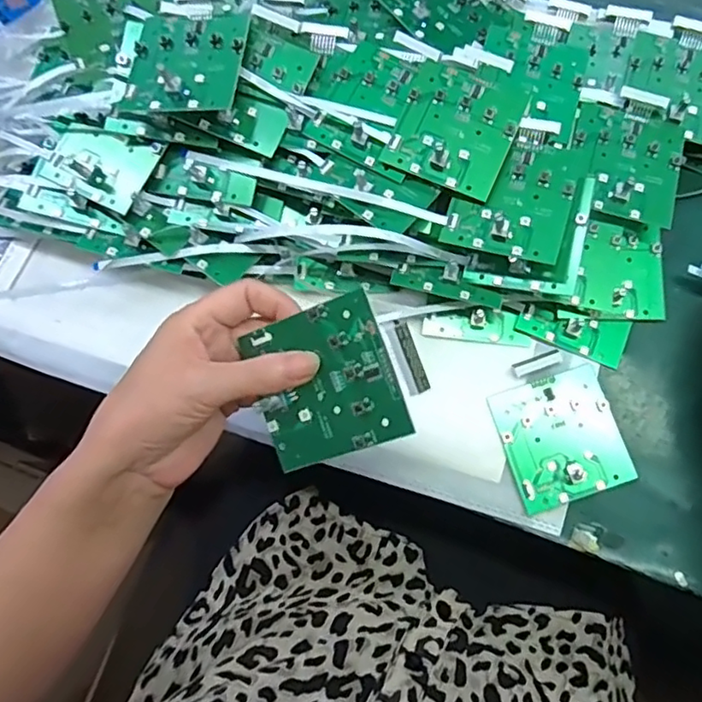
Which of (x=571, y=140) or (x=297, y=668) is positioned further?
(x=571, y=140)

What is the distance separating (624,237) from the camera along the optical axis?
0.397m

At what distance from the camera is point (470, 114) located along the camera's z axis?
0.373 meters

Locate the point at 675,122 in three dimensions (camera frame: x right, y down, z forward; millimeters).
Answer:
(229, -161, 383)

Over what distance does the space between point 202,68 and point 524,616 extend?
0.442 metres

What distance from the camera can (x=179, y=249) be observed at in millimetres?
424

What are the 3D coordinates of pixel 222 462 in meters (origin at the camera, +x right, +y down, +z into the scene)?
(-0.168, 0.147, 0.856)

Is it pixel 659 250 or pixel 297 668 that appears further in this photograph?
pixel 659 250

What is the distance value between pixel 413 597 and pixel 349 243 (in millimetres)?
255

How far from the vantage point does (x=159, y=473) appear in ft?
1.031

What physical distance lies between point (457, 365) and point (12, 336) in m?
0.323

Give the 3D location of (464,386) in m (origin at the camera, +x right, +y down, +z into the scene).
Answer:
(0.080, 0.023, 0.404)

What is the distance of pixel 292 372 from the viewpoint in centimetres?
30.3

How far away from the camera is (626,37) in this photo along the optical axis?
413 mm

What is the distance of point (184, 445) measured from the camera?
0.319 meters

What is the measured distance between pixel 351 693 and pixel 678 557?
0.212 m

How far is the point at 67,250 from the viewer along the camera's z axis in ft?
1.544

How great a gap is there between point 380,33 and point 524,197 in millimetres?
186

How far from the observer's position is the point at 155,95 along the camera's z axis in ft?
1.281

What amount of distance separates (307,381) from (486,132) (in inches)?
7.88
